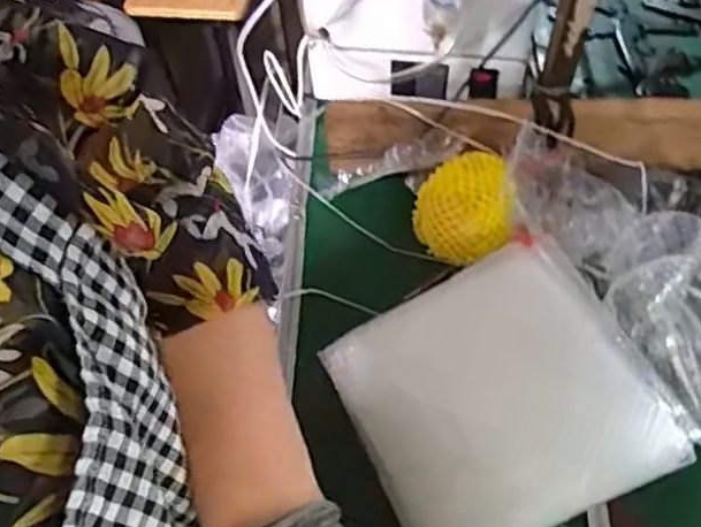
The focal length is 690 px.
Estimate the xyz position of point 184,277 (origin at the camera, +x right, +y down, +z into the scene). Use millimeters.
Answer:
(-77, 7, 324)

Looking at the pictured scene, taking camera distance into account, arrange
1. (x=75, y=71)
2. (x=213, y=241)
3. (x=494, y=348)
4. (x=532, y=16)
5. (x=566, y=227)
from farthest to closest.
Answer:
(x=532, y=16), (x=566, y=227), (x=494, y=348), (x=213, y=241), (x=75, y=71)

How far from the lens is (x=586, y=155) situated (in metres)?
0.678

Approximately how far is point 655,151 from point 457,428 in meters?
0.384

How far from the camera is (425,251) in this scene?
68.3 cm

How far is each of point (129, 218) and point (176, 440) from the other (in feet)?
0.320

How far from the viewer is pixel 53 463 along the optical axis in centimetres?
21.0

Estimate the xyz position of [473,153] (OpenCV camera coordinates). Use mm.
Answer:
(119, -106, 661)

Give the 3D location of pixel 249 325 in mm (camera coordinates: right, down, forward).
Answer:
(-48, 29, 329)

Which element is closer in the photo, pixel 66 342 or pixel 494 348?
pixel 66 342

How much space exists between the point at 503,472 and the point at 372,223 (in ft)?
0.968

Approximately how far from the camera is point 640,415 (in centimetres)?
49.9

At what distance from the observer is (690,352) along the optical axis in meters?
0.581

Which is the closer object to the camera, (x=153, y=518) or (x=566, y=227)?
(x=153, y=518)

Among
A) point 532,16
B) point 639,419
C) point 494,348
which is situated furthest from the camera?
point 532,16

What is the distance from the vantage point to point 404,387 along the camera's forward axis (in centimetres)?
55.2

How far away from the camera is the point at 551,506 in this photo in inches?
19.48

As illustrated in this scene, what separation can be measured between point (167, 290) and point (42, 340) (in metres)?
0.113

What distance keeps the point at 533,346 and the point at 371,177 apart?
26.0cm

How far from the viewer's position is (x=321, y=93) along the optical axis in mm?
799

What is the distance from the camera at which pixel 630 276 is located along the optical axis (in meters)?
0.567

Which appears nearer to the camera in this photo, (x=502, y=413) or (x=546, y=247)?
(x=502, y=413)

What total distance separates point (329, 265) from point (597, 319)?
26.9 centimetres
